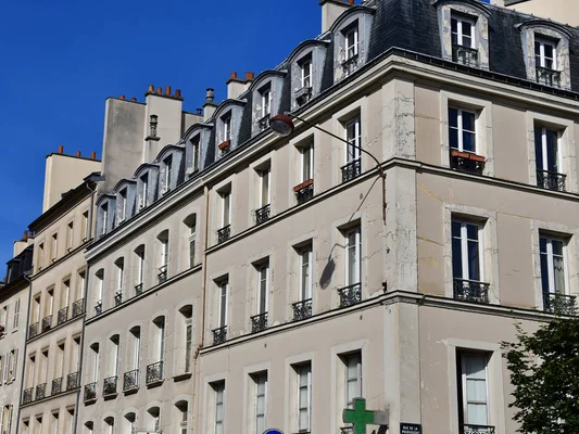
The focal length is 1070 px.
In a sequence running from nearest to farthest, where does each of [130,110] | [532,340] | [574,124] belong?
1. [532,340]
2. [574,124]
3. [130,110]

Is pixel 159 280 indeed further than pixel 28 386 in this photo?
No

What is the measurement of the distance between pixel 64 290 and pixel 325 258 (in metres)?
19.2

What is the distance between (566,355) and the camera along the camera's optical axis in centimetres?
1806

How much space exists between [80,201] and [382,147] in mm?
19950

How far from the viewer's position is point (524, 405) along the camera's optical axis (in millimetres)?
18120

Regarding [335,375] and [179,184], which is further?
[179,184]

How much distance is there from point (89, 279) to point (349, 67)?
16661mm

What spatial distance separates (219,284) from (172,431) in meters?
4.25

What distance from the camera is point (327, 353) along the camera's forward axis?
71.9 feet

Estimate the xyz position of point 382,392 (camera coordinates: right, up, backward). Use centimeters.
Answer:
(175, -328, -2001)

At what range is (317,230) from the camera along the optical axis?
23176 millimetres

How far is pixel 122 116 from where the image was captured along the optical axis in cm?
3802

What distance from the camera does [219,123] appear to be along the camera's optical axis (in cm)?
2902

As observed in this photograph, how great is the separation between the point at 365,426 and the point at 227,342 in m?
7.00

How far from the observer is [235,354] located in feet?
84.3

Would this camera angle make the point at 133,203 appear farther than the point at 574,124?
Yes

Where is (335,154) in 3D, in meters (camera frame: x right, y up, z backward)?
(0.99, 1.35, -23.13)

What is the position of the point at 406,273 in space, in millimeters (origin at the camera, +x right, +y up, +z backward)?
(2238, -1088, -20390)

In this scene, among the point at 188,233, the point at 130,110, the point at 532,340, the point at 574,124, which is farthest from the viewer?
the point at 130,110

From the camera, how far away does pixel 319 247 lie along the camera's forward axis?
23.0 metres

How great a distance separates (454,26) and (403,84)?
8.10 ft

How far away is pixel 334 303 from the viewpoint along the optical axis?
22194mm
